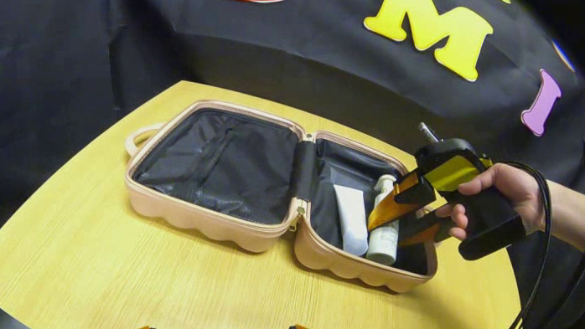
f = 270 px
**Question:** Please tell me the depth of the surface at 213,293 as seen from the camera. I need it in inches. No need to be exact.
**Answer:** 9 inches

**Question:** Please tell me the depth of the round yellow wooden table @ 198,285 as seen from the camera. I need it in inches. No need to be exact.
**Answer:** 9 inches

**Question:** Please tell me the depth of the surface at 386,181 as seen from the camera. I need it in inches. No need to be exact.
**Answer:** 18 inches

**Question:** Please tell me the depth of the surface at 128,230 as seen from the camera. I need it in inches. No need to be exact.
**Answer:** 10 inches

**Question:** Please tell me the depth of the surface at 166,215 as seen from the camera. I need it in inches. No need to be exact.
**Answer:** 11 inches

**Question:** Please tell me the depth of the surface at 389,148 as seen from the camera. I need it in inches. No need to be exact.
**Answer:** 30 inches

